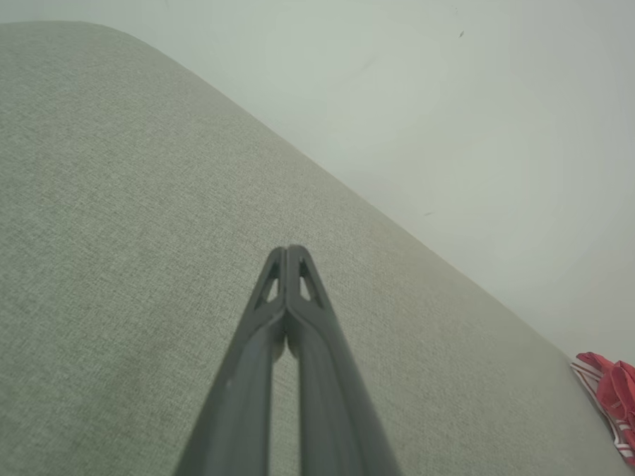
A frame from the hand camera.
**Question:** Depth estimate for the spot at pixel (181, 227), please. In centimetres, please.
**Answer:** 22.3 centimetres

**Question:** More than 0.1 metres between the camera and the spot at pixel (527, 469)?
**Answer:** yes

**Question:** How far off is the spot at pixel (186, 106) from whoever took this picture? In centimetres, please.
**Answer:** 34.3 centimetres

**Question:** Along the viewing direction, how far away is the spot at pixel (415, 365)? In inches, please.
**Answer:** 11.1 inches

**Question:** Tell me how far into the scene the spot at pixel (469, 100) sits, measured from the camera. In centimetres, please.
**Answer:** 58.4 centimetres

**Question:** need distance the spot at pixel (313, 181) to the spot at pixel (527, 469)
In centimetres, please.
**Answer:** 33.8 centimetres

